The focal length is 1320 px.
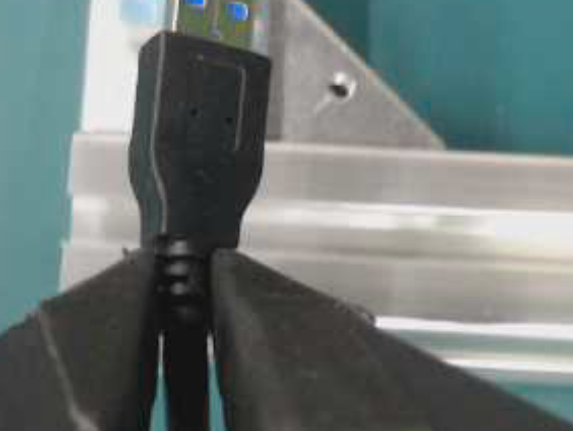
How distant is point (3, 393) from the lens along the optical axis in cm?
9.3

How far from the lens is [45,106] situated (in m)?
0.24

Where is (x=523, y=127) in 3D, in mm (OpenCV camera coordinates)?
(43, -16, 245)

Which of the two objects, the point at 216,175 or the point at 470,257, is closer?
the point at 216,175

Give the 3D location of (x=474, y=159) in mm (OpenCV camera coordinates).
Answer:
(29, -9, 209)

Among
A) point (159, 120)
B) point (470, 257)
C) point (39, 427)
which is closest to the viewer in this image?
point (39, 427)

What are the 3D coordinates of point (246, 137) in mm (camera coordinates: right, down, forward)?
(-5, -10, 166)

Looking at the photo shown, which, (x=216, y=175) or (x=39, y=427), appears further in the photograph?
(x=216, y=175)

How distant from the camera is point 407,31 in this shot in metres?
0.25

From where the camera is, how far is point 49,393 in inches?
3.70

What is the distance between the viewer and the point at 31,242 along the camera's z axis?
0.23 m

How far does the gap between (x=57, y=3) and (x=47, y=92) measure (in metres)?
0.02

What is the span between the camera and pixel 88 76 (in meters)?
0.21

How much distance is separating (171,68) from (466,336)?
0.219 ft

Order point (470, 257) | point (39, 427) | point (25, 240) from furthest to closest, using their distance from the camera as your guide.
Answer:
point (25, 240) → point (470, 257) → point (39, 427)

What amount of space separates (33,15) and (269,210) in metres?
0.07

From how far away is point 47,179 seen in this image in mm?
232

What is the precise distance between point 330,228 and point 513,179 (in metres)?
0.03

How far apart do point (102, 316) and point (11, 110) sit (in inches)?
4.90

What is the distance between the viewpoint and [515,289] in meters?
0.20

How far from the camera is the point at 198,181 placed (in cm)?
16.2

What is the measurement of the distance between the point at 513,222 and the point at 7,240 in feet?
0.28
